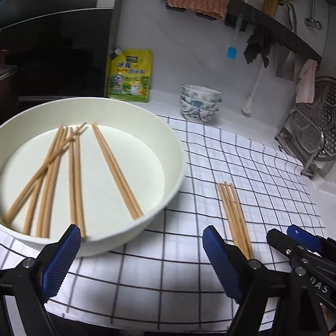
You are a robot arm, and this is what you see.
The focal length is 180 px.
- Distance of the black-checked white cloth @ (244, 158) from the lens?
- 43.0cm.
- Looking at this photo, what's the depth of the point at (263, 129)?
- 62.9cm.
- Relative to the camera, is the yellow refill pouch @ (129, 76) nearer than the point at (125, 179)? Answer yes or no.
- No.
- From where this photo was taken, how far away is the large cream bowl @ (171, 147)?
- 26.1cm.
- How far is the point at (240, 183) from me, looking through this camera?
- 34.8cm.
